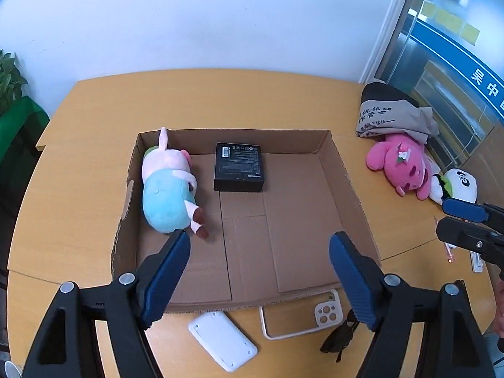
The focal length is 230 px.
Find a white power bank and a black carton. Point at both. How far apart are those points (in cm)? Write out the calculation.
White power bank: pixel (223, 340), depth: about 27.1 cm
Black carton: pixel (238, 166), depth: about 45.2 cm
Difference across the image: about 26.6 cm
Depth difference = 45.2 - 27.1 = 18.1 cm
Total distance = sqrt(difference across the image^2 + depth difference^2) = sqrt(26.6^2 + 18.1^2) = 32.2 cm
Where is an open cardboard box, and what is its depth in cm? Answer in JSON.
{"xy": [346, 181], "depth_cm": 44.7}
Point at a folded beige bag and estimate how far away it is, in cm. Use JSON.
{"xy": [390, 115], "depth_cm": 59.4}
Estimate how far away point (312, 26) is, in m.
0.71
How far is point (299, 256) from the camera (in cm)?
40.0
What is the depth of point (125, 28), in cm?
57.6
